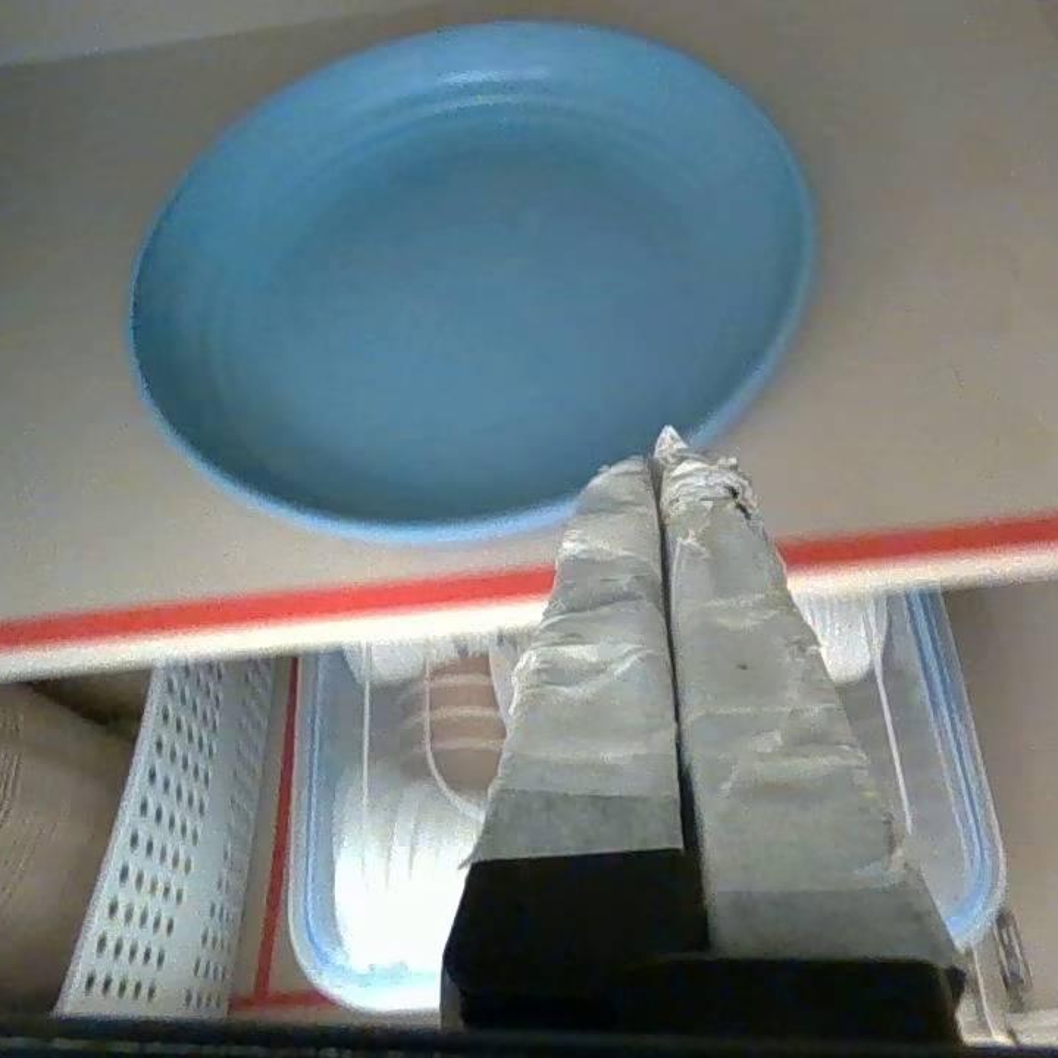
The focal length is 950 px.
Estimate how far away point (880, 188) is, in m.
0.302
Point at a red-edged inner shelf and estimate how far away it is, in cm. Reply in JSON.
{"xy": [1032, 428], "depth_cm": 25.3}
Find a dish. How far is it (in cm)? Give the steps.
Position in the image: (475, 274)
Edge pixels: (171, 434), (770, 120)
Span in the image = sqrt((770 - 171)^2 + (434 - 120)^2) = 676 px
Actual span: about 20.1 cm
Distance from the camera = focal length * actual span / span in the image = 950 * 20.1 / 676 = 28.2 cm
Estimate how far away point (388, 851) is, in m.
0.412
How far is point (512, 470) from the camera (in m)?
0.260
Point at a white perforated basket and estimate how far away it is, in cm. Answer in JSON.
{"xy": [171, 839], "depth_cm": 51.4}
